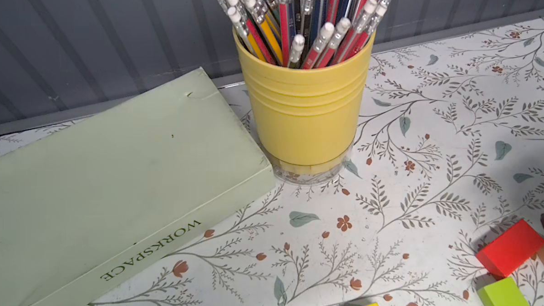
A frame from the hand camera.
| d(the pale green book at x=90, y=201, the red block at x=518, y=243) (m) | 0.419 |
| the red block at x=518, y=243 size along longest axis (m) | 0.062 |
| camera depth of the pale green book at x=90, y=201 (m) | 0.299 |
